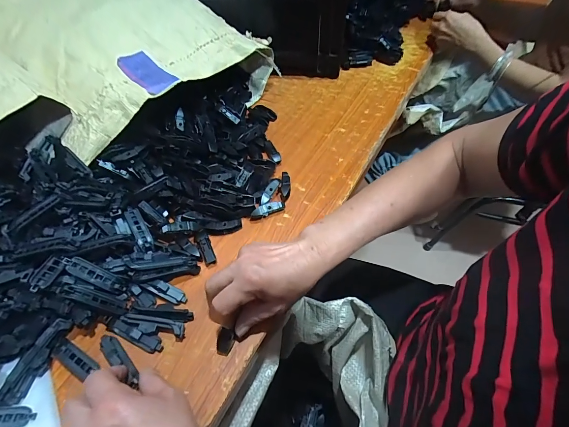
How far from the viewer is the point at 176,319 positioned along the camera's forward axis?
34.2cm

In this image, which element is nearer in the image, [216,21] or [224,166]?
[224,166]

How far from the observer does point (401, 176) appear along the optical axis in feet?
1.138

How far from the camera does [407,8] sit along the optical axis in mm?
769

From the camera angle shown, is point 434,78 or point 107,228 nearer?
point 107,228

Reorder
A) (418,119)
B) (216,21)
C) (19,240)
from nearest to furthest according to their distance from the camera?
(19,240) → (216,21) → (418,119)

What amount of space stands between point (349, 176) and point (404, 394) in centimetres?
29.8

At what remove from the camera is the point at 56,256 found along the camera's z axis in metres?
0.348

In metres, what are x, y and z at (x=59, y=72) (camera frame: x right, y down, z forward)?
(-0.343, -0.216, 0.457)

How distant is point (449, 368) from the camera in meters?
0.244

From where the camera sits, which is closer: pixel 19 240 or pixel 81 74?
pixel 19 240

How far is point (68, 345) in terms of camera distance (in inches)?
13.08

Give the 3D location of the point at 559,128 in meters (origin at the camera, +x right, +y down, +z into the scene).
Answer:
(0.209, -0.065, 0.227)

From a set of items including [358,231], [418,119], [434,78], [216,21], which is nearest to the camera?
[358,231]

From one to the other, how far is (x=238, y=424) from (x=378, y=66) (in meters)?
0.700

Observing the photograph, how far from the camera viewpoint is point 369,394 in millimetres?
391

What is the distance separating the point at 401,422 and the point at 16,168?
0.574m

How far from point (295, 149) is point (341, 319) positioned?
0.288 meters

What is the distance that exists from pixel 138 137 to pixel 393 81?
0.504m

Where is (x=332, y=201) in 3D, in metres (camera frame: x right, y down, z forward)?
(0.072, -0.017, 0.452)

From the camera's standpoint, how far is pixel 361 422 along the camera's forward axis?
0.365 meters

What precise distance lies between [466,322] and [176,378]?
11.30 inches

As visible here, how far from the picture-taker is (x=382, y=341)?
38.5cm
